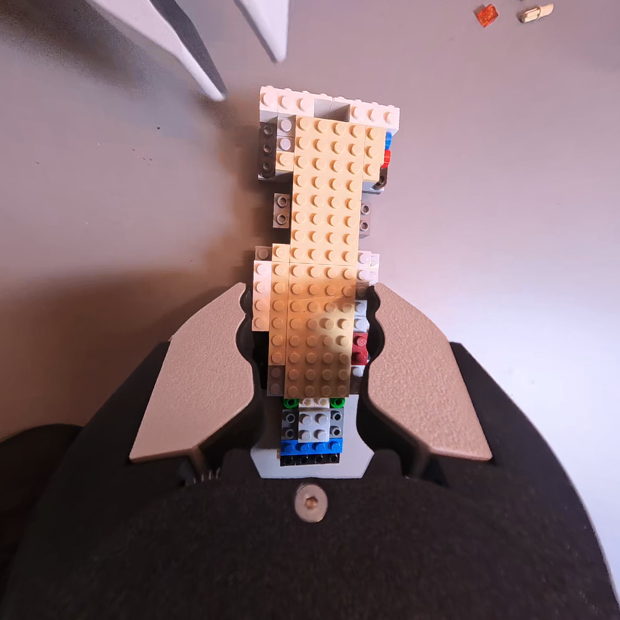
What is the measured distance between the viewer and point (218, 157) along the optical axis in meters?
0.152

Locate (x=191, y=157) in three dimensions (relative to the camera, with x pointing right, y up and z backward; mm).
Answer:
(-63, 82, -151)

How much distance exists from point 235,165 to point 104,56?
3.30 inches

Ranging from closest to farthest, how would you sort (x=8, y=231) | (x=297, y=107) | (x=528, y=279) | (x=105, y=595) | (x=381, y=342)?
(x=105, y=595), (x=381, y=342), (x=297, y=107), (x=8, y=231), (x=528, y=279)

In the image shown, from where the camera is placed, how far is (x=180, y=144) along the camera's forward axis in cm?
15.0

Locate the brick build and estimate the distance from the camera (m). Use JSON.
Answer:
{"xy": [321, 222], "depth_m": 0.130}

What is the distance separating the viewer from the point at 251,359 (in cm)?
15.5

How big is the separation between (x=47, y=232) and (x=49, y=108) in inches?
2.46

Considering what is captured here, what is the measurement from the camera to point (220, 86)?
0.373 feet

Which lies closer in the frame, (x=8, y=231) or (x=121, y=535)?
(x=121, y=535)

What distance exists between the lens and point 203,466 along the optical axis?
0.065 m

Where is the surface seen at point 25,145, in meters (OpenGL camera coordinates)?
(-0.143, 0.083, -0.143)

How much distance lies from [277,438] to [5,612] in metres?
0.125

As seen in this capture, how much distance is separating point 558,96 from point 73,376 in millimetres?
318

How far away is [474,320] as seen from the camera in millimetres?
169

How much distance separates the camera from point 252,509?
5.0 cm

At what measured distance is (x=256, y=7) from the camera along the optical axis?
0.088 meters

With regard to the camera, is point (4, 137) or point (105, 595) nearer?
point (105, 595)
